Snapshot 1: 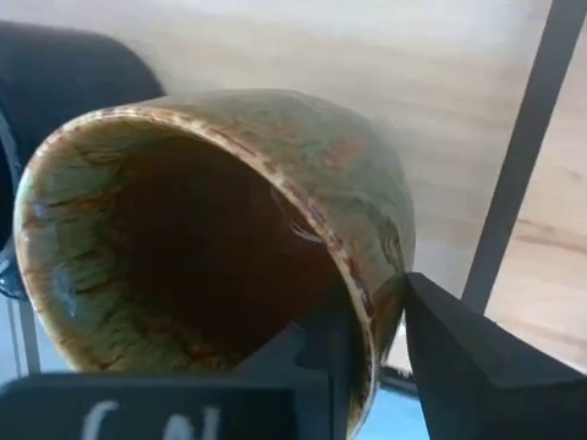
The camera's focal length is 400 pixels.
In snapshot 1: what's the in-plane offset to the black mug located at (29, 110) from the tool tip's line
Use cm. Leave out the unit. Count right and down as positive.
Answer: -11.8, -4.4
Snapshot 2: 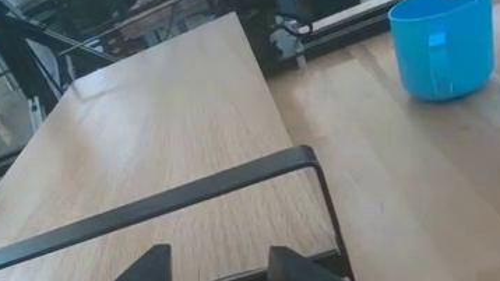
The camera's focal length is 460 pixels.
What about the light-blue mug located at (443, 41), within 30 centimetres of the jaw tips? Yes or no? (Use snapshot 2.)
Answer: no
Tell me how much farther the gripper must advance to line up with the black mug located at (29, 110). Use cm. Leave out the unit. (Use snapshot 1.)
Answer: 4.1
